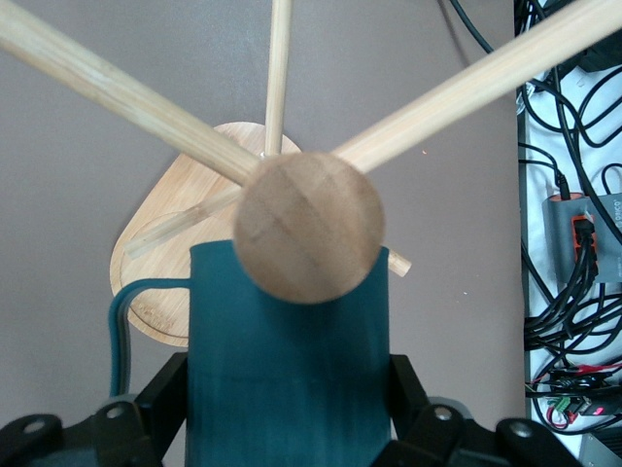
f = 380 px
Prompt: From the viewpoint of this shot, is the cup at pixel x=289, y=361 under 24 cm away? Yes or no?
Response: Yes.

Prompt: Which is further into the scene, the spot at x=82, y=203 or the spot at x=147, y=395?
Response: The spot at x=82, y=203.

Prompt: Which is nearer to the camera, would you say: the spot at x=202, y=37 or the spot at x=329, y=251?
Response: The spot at x=329, y=251.

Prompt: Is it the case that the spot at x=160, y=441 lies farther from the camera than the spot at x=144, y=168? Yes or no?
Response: No.

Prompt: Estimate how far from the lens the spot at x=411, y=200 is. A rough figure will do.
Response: About 37 cm.

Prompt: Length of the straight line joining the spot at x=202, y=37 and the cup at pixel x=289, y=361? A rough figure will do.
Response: About 29 cm.

